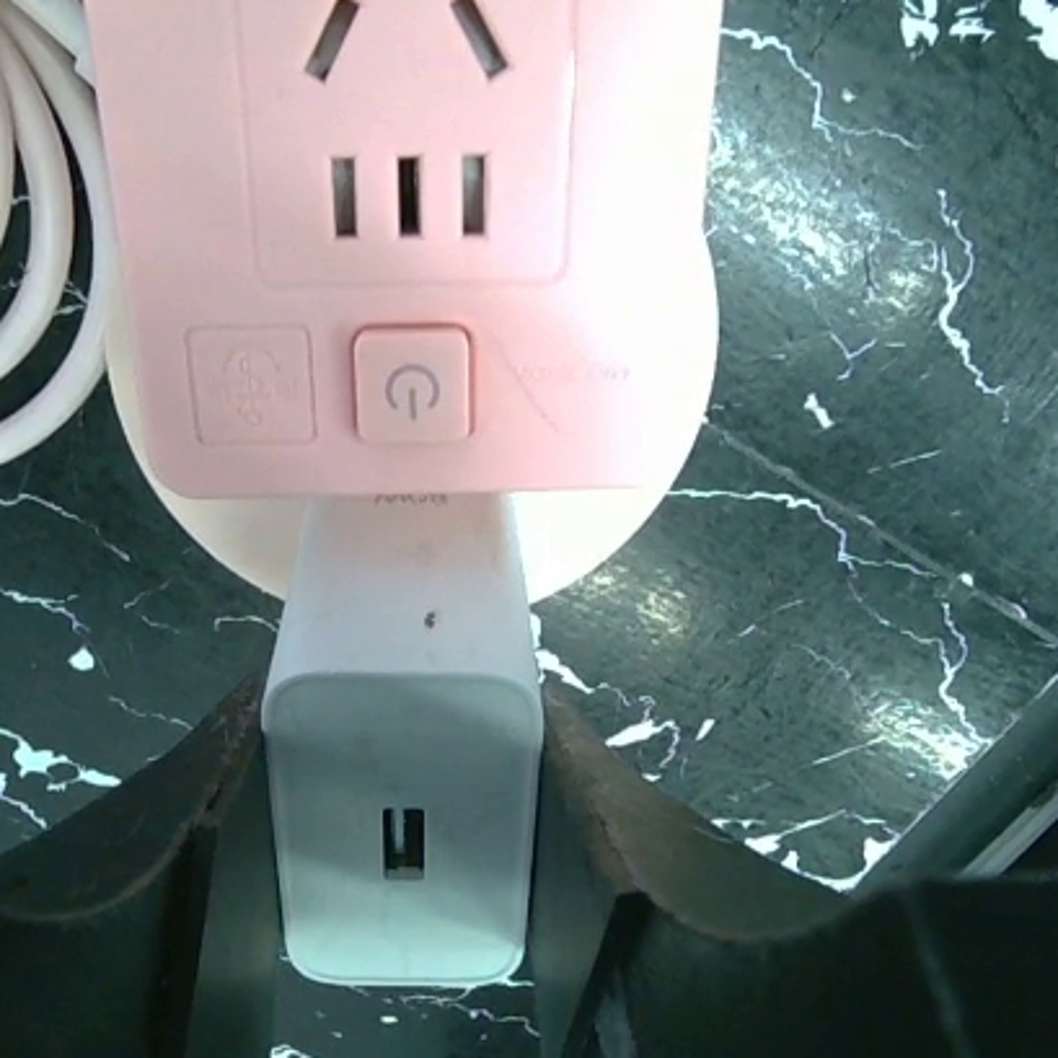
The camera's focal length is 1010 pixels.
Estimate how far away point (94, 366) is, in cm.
18.9
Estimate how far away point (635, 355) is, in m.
0.10
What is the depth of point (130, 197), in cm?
9.8
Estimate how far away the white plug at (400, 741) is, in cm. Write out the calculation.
Actual size ≈ 3.1 cm
Edges: (267, 741), (541, 741)
Size in the image = 541 − 267 = 274 px
Distance from the camera = focal length × actual size ÷ size in the image = 1010 × 3.1 ÷ 274 = 11.4 cm
